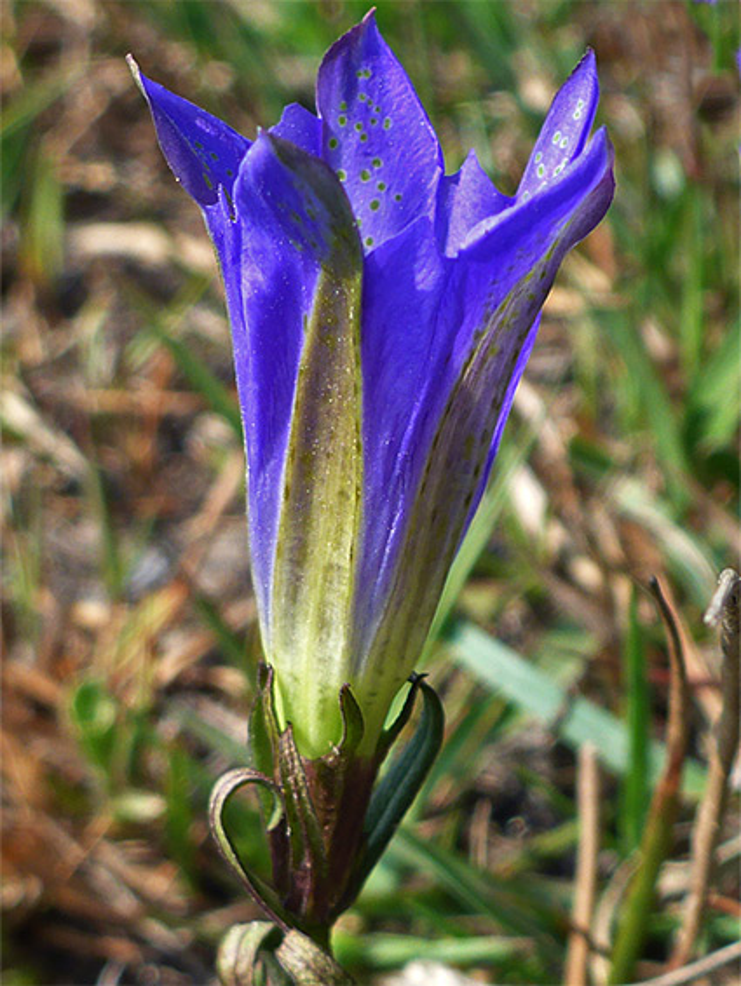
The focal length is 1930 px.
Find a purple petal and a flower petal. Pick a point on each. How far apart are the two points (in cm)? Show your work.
Purple petal: at (469, 399), depth ≈ 10.7 cm
Flower petal: at (299, 417), depth ≈ 10.7 cm
Offset in the image plane ≈ 1.0 cm
Depth offset = 10.7 - 10.7 = 0.0 cm
Total distance = √(offset in the image plane² + depth offset²) = √(1.0² + 0.0²) = 1.0 cm
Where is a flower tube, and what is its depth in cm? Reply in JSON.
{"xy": [372, 352], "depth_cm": 10.5}
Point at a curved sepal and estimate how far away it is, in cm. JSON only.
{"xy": [400, 786], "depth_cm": 11.6}
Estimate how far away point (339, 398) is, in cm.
10.6
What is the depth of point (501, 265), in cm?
10.2
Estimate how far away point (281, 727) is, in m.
0.11
